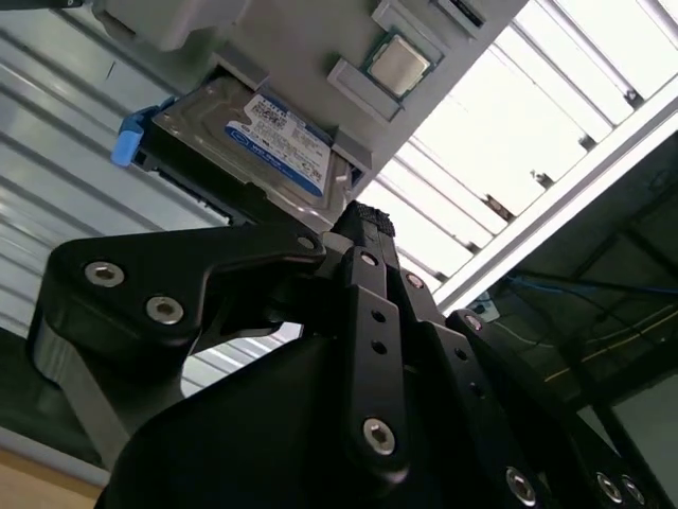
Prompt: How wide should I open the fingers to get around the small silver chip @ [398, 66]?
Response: 3.4 centimetres

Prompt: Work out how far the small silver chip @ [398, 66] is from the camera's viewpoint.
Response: 28.0 centimetres

